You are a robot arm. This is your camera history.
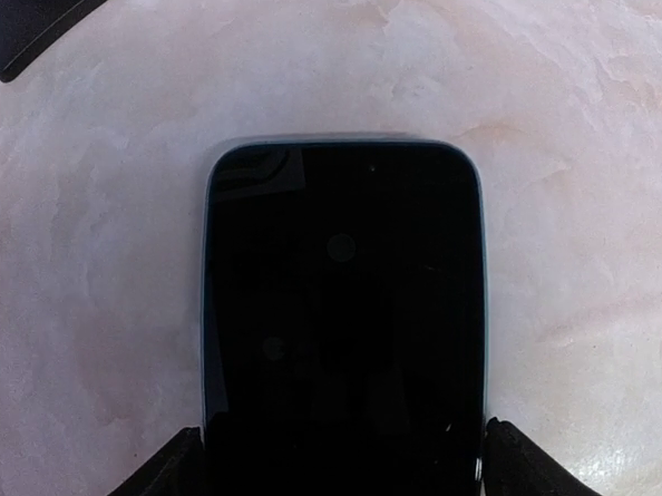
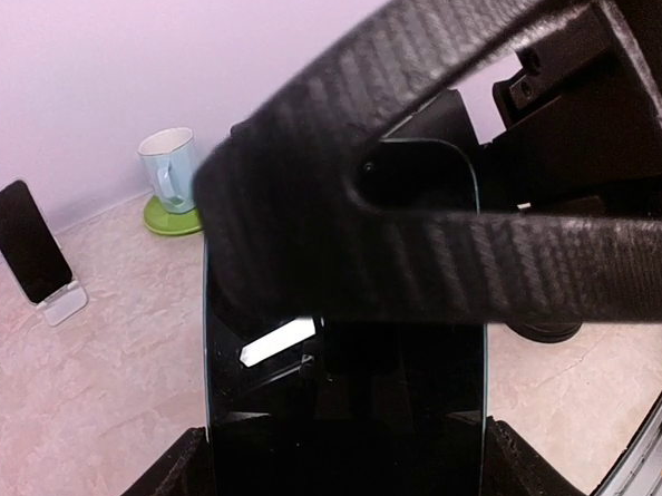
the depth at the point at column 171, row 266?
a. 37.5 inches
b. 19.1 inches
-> b. 19.1 inches
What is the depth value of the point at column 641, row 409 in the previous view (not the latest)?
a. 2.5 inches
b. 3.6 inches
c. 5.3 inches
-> b. 3.6 inches
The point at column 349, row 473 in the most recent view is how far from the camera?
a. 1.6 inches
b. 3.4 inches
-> b. 3.4 inches
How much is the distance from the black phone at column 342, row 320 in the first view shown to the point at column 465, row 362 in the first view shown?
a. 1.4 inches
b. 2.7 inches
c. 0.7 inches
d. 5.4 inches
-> a. 1.4 inches
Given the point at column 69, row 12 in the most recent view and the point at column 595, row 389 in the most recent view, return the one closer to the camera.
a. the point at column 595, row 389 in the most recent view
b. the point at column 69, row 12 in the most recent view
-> a. the point at column 595, row 389 in the most recent view
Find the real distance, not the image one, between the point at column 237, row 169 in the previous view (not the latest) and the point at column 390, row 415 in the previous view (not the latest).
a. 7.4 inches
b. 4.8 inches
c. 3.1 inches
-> c. 3.1 inches
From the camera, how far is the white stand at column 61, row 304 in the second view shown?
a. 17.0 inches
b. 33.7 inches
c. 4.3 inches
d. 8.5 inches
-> a. 17.0 inches
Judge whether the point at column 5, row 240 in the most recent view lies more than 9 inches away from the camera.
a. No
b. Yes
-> b. Yes
